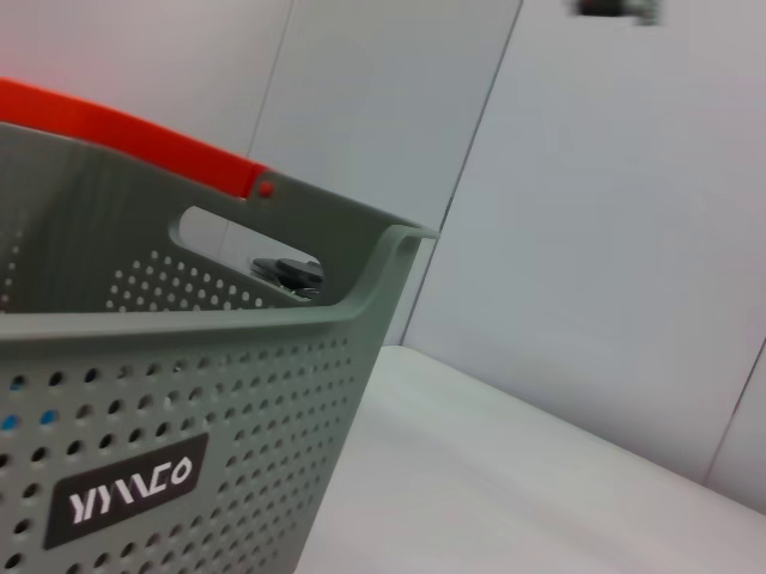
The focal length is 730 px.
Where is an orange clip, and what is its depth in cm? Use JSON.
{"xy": [133, 136], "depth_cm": 44.5}
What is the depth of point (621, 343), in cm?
84.9
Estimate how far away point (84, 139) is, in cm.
44.0
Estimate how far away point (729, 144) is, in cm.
80.0
